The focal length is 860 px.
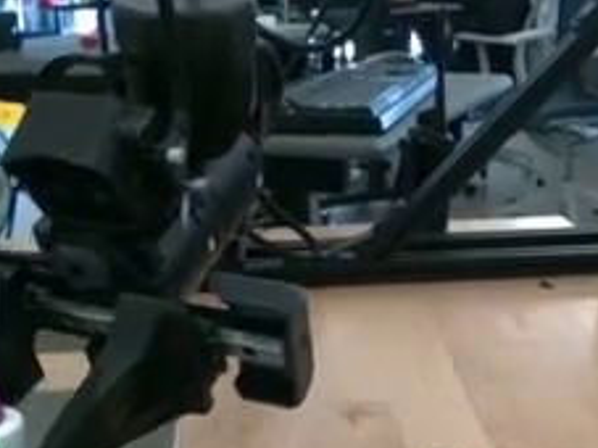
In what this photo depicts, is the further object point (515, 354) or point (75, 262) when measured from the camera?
point (515, 354)

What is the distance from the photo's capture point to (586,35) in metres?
0.67

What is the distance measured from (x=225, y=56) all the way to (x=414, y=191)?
0.39 metres

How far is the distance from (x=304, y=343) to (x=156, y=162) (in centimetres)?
8.7

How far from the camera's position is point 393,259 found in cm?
71.2

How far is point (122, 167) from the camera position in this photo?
1.042 feet

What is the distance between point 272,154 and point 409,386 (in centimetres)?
51.4

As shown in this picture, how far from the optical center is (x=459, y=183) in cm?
69.9

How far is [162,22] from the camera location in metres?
0.34

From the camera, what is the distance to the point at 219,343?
0.33 metres

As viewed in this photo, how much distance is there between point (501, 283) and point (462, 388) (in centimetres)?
19.5

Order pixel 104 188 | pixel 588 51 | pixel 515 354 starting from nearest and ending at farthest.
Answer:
pixel 104 188 < pixel 515 354 < pixel 588 51

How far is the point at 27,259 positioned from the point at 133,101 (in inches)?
3.06

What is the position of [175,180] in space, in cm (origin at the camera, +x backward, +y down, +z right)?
(-33.6, -1.6, -4.7)

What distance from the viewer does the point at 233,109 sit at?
37.5cm

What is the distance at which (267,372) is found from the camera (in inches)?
13.54

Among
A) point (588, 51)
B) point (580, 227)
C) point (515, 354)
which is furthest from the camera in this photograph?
point (580, 227)

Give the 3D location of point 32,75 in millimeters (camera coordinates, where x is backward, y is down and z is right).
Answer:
(-1123, -184, -335)

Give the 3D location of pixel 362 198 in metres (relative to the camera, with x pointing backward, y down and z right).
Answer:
(-0.987, -0.026, 0.073)

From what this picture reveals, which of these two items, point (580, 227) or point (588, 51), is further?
point (580, 227)

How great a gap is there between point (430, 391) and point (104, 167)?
284 millimetres

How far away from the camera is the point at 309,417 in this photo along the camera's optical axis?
1.620 ft
